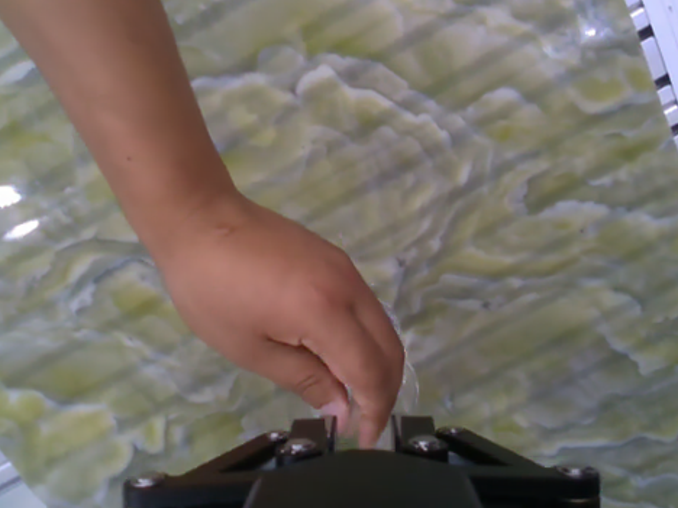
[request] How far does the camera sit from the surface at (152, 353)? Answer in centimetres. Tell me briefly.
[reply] Roughly 53.7 centimetres.
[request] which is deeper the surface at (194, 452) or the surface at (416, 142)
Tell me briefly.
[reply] The surface at (194, 452).
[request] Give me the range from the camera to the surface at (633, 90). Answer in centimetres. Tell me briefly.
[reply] Depth: 48.4 centimetres.
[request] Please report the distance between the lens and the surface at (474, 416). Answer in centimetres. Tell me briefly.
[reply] The camera is 56.8 centimetres from the surface at (474, 416).
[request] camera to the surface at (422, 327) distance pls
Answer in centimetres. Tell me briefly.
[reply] Roughly 53.9 centimetres from the viewpoint.
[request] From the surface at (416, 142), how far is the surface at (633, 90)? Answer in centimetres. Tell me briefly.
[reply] Around 16.9 centimetres.
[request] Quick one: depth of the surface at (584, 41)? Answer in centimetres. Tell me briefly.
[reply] It's about 47.1 centimetres away.
